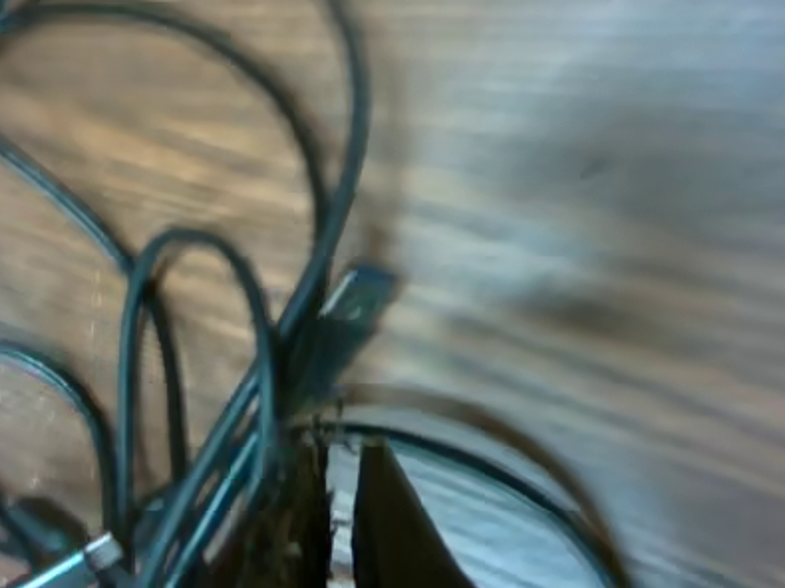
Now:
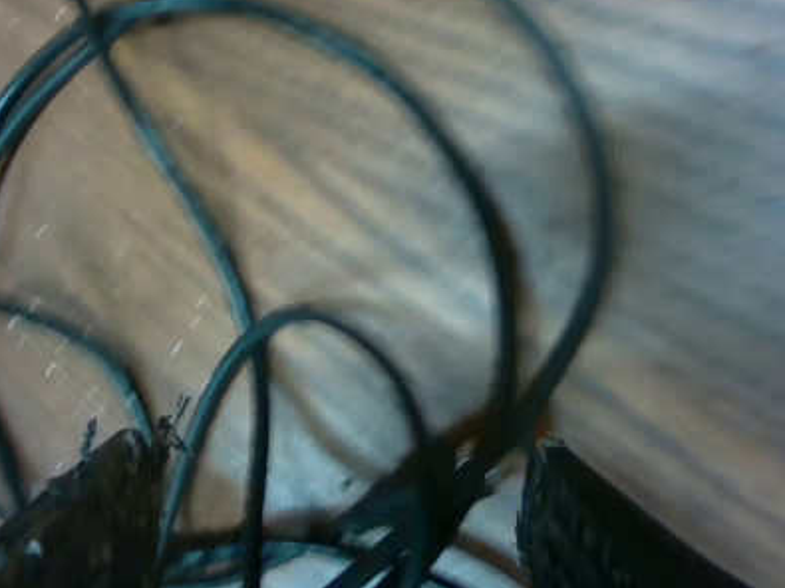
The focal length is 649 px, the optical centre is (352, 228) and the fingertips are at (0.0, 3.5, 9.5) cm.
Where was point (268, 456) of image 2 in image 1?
[180, 381]
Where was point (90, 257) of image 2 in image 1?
out of view
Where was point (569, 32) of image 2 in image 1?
out of view
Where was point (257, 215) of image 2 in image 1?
[115, 183]
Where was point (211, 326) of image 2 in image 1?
[111, 296]
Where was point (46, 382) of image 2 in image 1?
out of view
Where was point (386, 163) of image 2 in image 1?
[197, 93]
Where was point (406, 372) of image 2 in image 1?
[246, 257]
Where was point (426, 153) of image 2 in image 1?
[223, 71]
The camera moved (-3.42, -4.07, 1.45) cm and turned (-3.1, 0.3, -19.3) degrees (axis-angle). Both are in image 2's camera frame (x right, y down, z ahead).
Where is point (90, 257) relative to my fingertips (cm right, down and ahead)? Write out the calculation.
In image 1: out of view, so can't triangulate
Estimated depth ≈ 18.7 cm
Right of the camera = (x − centre x) × depth / focal length = (90 − 352) × 18.7 / 649 = -7.5 cm
Down from the camera = (y − centre y) × depth / focal length = (257 − 228) × 18.7 / 649 = 0.8 cm
From the fingertips = (right, down, depth) − fingertips = (-7.5, 0.8, 18.7) − (0.0, 3.5, 9.5) = (-7.5, -2.7, 9.2) cm
Would the fingertips close on that exact spot? no
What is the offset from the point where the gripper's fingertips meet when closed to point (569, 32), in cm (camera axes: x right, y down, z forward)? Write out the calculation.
In image 1: out of view, so can't triangulate
Estimated depth ≈ 13.7 cm
Right of the camera = (x − centre x) × depth / focal length = (569 − 352) × 13.7 / 649 = 4.6 cm
Down from the camera = (y − centre y) × depth / focal length = (32 − 228) × 13.7 / 649 = -4.1 cm
From the fingertips = (right, down, depth) − fingertips = (4.6, -4.1, 13.7) − (0.0, 3.5, 9.5) = (4.6, -7.6, 4.2) cm
Would the fingertips close on that exact spot? no
